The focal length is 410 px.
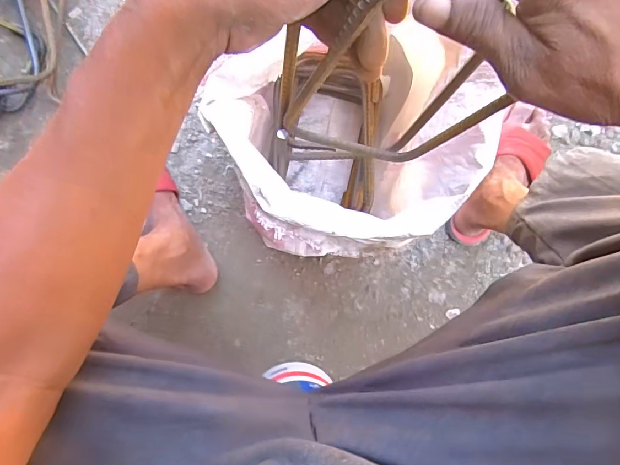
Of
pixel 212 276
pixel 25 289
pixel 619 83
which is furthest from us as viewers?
pixel 212 276

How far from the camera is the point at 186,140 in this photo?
0.73 meters

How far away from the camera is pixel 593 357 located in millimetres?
274

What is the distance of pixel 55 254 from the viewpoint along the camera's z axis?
0.21 metres

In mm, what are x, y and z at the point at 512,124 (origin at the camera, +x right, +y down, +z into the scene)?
(354, -188, 703)

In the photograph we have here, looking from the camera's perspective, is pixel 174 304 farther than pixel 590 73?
Yes

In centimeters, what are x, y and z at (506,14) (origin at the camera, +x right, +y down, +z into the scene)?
(9.0, -9.9, 18.6)

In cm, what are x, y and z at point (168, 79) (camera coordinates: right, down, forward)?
(-7.3, -7.9, 21.8)

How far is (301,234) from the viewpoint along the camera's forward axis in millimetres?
467

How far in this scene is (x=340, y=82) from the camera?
664 mm

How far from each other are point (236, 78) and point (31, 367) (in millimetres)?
366

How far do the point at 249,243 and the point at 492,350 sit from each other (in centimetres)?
48.5

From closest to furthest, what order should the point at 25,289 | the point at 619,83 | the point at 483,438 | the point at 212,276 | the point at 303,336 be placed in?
1. the point at 619,83
2. the point at 25,289
3. the point at 483,438
4. the point at 212,276
5. the point at 303,336

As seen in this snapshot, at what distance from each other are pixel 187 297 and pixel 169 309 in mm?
36

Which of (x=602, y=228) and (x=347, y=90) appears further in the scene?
(x=347, y=90)

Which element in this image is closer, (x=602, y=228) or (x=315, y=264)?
(x=602, y=228)

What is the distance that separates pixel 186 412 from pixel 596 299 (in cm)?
32.4

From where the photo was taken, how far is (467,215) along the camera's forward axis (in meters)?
0.69

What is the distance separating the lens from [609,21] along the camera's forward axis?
0.16 meters

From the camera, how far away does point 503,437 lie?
1.041 ft

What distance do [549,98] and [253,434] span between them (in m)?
0.32

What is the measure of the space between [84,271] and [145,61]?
0.12 m

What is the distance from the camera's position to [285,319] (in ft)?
2.38
